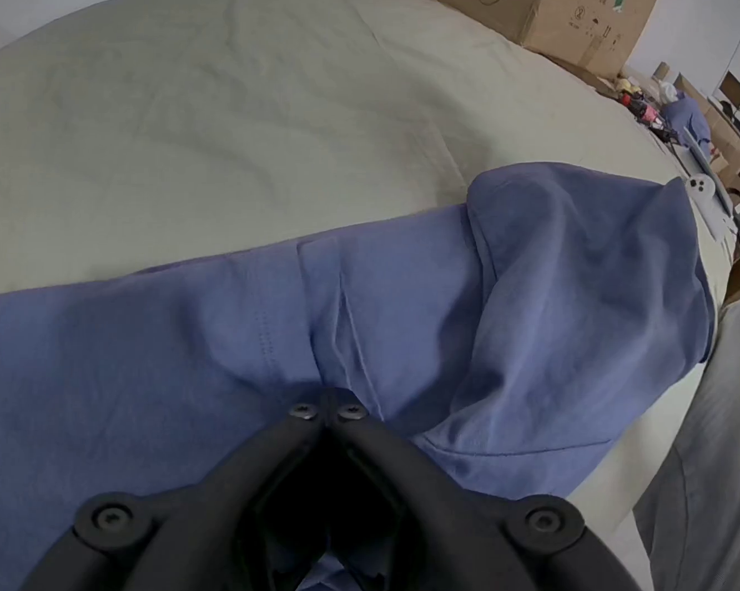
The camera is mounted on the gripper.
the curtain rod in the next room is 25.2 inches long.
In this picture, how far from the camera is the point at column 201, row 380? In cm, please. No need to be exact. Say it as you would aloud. eleven centimetres
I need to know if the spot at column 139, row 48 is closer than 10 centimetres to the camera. no
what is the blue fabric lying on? the blue fabric is lying on a table with a pale greenish cover.
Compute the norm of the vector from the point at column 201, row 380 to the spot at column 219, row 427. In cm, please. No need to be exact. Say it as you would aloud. two centimetres
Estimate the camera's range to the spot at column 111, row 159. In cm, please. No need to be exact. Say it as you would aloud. fourteen centimetres
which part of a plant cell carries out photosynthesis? the chloroplast
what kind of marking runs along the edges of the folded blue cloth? stitched seams
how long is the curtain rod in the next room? the curtain rod is 25.2 inches long.
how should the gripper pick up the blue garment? pinch a fold and lift gently
